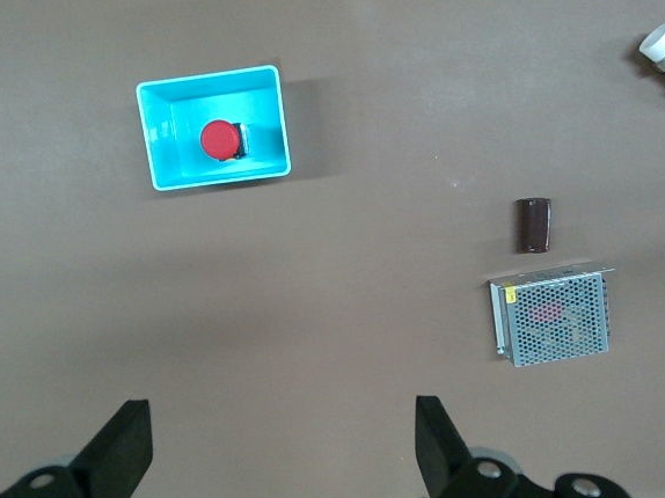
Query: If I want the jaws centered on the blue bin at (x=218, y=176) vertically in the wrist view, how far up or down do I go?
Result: Up: 102 mm
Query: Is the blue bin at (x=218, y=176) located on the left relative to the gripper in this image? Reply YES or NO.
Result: YES
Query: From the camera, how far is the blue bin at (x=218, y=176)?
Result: 502 mm
